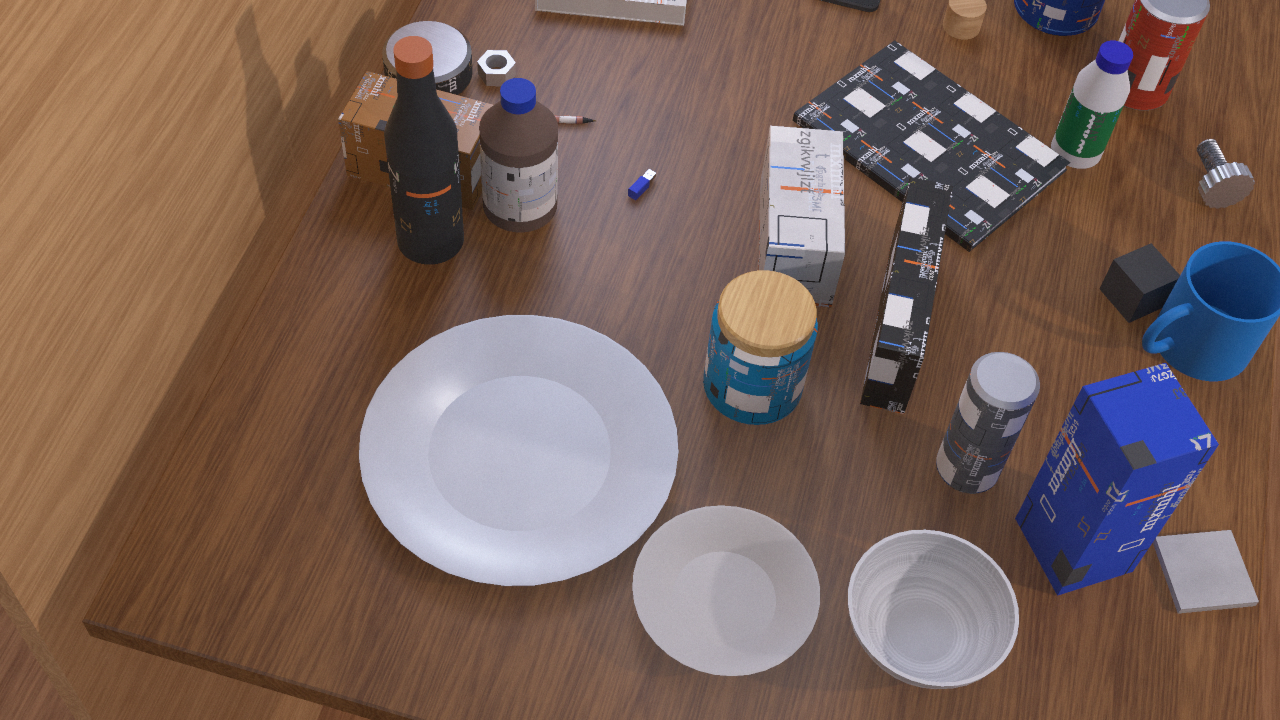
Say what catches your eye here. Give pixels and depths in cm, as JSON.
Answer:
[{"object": "book", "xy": [934, 140], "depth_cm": 147.7}, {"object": "can", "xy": [987, 422], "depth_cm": 117.9}]

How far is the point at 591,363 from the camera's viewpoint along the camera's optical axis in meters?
1.308

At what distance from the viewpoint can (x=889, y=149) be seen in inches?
57.78

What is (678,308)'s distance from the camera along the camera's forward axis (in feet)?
4.464

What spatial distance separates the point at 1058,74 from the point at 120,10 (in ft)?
3.022

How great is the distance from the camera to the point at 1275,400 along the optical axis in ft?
7.925

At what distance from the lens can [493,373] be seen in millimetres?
1304

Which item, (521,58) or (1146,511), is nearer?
(1146,511)

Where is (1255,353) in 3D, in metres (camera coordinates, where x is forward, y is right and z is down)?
(1.365, 0.543, -0.006)

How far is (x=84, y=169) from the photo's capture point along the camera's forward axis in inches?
42.11

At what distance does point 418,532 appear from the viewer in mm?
1205

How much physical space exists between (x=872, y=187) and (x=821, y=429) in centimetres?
27.9

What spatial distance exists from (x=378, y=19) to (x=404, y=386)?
1.562 feet

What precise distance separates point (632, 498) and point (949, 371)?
30.9 cm

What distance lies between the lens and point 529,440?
4.166 ft

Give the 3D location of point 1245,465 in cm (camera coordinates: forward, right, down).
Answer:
(129.7, 50.8, 8.8)

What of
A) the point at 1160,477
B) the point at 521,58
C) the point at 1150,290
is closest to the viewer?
the point at 1160,477

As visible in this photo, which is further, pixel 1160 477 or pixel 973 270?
pixel 973 270
